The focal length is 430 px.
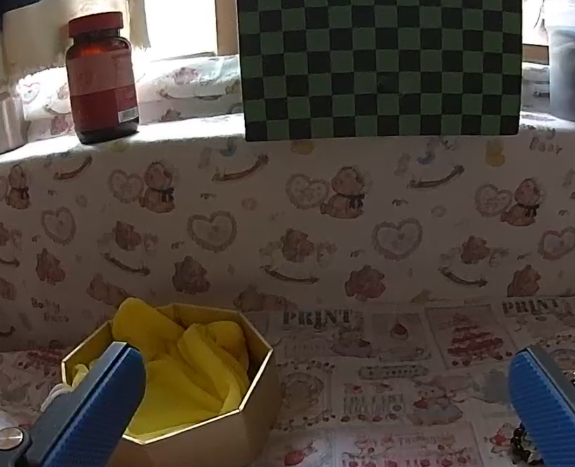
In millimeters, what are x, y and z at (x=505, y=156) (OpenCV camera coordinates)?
(151, -53, 269)

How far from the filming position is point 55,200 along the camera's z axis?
0.309 metres

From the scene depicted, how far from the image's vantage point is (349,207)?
294mm

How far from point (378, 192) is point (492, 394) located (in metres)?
0.153

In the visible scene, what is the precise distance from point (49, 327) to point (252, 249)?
0.724 feet

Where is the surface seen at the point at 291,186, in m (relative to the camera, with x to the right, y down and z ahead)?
(0.002, -0.032, 0.291)

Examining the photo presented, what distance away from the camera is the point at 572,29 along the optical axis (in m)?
0.263

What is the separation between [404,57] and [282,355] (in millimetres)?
207

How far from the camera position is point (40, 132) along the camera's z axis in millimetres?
391

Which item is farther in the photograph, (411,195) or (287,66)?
(411,195)

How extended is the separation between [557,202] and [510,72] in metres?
0.115

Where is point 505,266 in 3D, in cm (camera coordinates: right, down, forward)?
(16.9, 2.6, 30.4)

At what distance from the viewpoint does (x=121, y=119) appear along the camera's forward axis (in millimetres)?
312

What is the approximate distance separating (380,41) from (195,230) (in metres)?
0.182

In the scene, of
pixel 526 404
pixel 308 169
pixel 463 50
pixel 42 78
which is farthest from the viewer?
pixel 42 78

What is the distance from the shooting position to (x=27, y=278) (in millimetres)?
339

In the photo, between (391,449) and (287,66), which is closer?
(391,449)

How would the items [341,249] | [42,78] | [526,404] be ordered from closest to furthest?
[526,404]
[341,249]
[42,78]

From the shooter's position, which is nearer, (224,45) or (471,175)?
(471,175)

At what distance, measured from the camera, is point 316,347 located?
29.2 centimetres

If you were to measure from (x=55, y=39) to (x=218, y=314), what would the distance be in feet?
0.791

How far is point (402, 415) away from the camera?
0.721ft

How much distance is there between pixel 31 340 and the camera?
366mm
